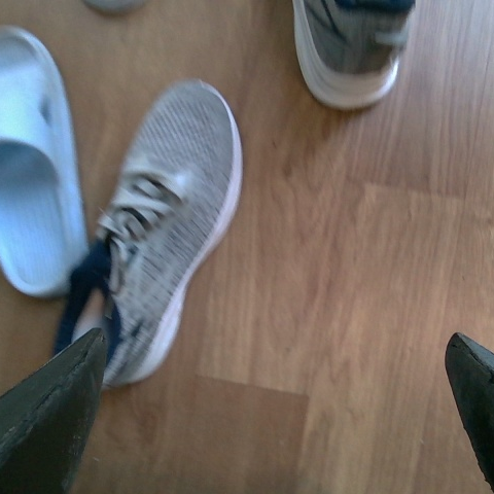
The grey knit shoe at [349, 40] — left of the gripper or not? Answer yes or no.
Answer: No
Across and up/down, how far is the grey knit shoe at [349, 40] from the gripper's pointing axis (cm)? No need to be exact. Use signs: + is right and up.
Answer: (6, 6)
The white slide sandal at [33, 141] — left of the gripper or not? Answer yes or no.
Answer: Yes
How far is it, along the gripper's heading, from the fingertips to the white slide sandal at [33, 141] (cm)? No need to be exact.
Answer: 26
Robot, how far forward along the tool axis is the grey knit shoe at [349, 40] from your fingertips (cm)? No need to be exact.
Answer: 23
